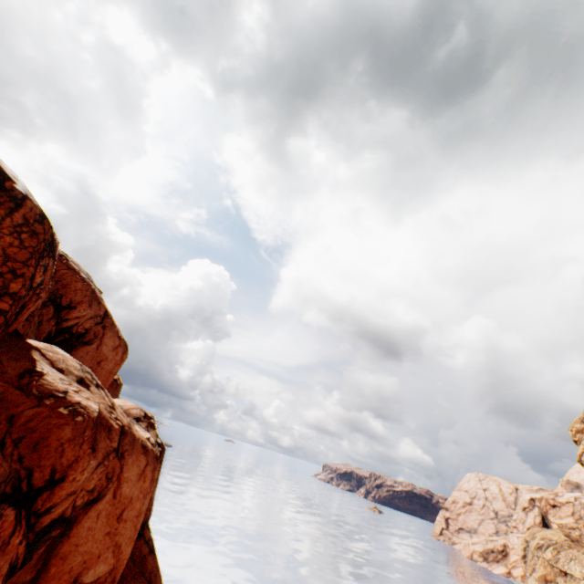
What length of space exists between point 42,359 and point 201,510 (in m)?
63.5

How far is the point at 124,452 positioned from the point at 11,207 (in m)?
14.1

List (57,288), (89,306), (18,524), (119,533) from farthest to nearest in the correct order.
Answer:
(89,306) → (57,288) → (119,533) → (18,524)

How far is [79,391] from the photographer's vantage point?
14086 mm

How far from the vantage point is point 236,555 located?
44.9 metres

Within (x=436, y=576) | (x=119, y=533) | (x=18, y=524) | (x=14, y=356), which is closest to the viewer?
(x=18, y=524)

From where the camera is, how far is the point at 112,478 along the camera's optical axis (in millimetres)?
16359

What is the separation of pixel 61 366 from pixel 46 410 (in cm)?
487

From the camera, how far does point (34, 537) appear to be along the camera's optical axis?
35.4 feet

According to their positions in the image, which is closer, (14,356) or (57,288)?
(14,356)

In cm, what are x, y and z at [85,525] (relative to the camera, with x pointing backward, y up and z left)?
(-1473, -1176, 1042)

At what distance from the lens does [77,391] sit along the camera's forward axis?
1370 centimetres

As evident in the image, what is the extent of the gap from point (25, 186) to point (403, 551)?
107 meters

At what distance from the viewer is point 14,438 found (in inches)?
413

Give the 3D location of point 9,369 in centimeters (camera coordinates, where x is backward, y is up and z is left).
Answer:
(-1134, -300, 1097)

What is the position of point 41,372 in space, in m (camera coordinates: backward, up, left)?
(-12.43, -3.44, 10.66)

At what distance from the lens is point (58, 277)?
74.7ft

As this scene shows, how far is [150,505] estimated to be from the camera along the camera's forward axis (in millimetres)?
25594

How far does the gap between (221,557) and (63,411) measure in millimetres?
45510

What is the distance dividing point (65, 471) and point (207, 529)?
176 ft

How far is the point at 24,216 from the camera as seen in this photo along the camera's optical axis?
39.8 ft

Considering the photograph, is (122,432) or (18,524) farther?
(122,432)

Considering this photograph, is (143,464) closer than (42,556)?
No
